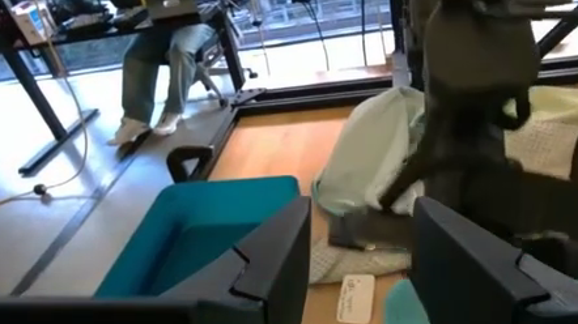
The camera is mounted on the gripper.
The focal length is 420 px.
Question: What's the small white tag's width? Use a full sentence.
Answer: Measured across, the small white tag comes to 3.6 centimeters.

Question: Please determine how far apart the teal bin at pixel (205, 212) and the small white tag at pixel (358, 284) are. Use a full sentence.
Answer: A string stretched from the teal bin at pixel (205, 212) to the small white tag at pixel (358, 284) would measure 23.6 centimeters.

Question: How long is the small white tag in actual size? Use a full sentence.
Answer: The length of the small white tag is about 5.1 centimeters.

